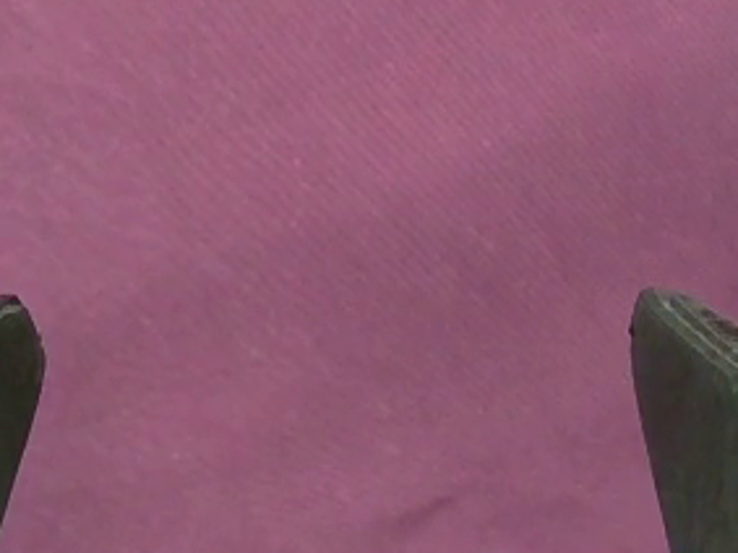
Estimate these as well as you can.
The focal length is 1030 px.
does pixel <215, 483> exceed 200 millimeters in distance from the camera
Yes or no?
Yes
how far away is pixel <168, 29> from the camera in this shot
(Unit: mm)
The camera is 288 millimeters from pixel <168, 29>.
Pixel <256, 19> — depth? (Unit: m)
I'd say 0.282 meters.
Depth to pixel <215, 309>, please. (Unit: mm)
Estimated at 294 millimeters.
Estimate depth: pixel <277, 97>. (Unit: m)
Close to 0.284 meters.
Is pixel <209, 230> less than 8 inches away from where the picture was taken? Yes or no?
No
